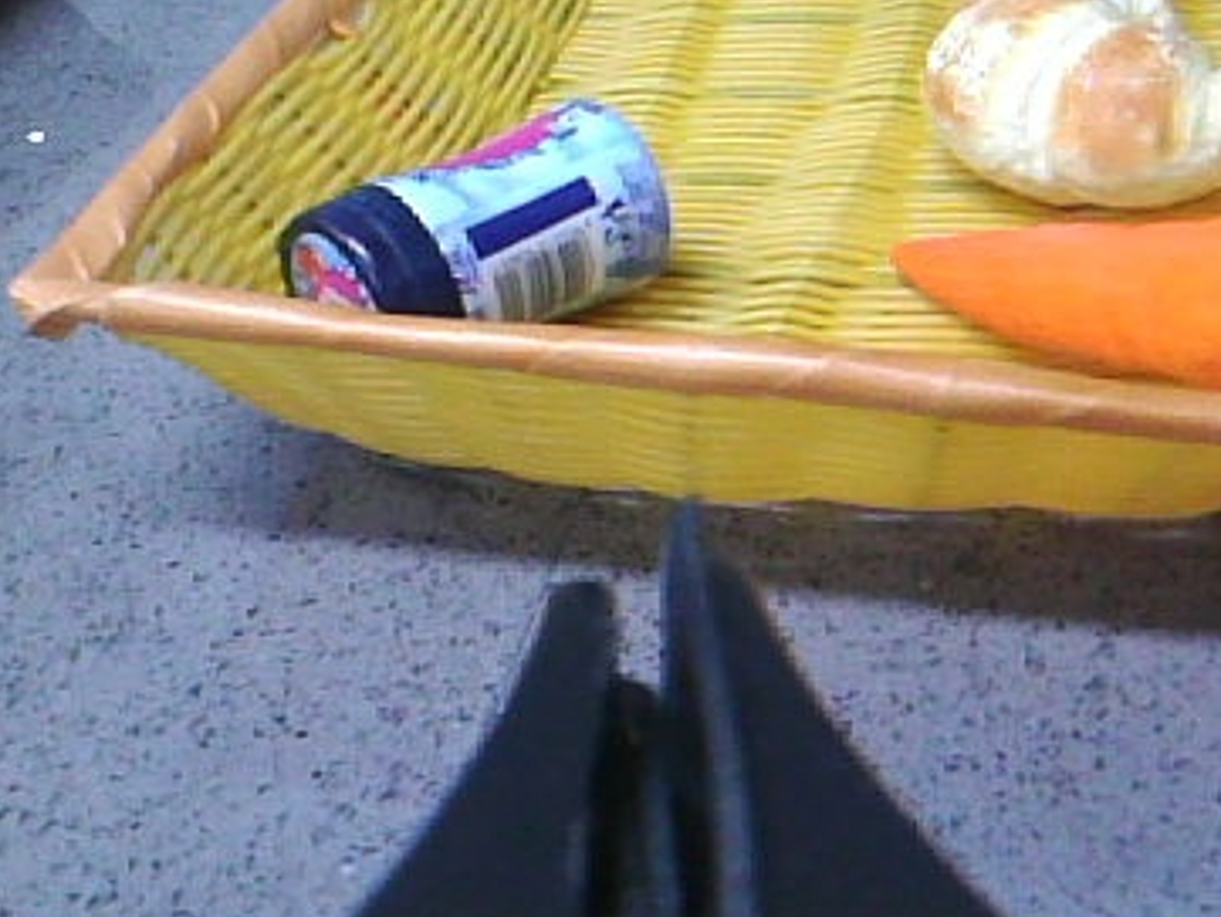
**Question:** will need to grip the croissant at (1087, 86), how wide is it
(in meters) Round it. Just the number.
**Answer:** 0.08

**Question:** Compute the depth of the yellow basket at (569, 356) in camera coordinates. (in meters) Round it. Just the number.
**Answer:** 0.30

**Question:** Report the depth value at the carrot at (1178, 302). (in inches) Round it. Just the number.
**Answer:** 12

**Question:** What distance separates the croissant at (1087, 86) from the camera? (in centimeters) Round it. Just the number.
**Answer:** 40

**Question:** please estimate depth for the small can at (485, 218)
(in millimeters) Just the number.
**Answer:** 363

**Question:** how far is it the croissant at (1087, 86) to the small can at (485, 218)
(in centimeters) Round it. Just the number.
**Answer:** 15

